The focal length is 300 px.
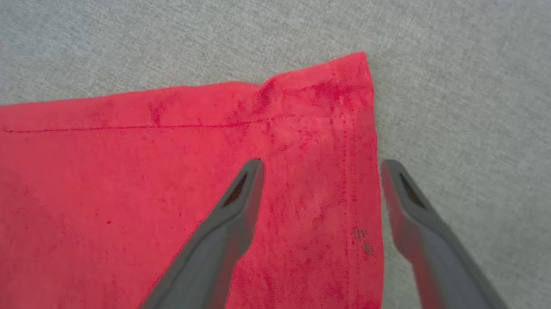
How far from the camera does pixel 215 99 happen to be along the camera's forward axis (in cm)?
15.3

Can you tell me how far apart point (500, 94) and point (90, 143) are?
0.709ft

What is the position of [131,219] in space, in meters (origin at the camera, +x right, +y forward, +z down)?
(-0.072, 0.159, 0.033)

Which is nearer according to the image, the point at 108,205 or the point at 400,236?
the point at 400,236

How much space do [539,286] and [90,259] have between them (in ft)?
0.767

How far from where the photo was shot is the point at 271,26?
157mm

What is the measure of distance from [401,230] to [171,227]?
116 mm

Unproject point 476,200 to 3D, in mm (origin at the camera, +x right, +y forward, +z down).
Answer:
(104, 140, 24)

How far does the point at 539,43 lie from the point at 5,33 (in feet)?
0.978

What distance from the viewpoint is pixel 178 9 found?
16.4 centimetres

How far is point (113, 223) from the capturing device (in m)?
0.160

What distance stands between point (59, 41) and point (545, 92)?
0.875 ft

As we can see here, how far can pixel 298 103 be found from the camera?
14.6 cm

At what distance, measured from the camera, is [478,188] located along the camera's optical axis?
140 mm

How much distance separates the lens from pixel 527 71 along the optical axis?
0.458 feet

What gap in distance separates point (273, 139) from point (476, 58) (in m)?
0.117

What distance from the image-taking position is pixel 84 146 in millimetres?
163

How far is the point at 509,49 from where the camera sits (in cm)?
14.1

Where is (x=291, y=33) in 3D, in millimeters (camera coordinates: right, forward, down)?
(8, 155, -64)

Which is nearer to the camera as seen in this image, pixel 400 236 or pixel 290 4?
pixel 400 236

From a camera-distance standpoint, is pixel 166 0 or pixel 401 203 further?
pixel 166 0
